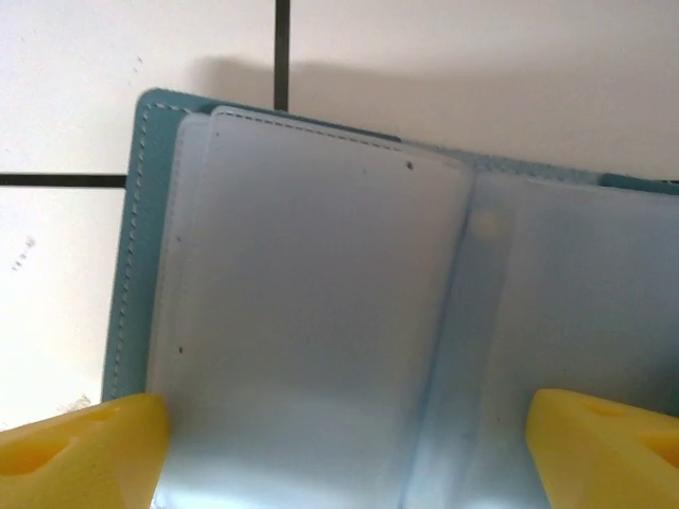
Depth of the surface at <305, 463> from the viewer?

9.1 cm

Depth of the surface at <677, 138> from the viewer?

8.5 cm

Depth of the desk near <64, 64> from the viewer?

11.6 cm

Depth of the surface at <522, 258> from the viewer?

8.5 cm

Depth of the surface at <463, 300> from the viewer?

8.7 cm

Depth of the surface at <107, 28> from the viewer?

11.2 cm

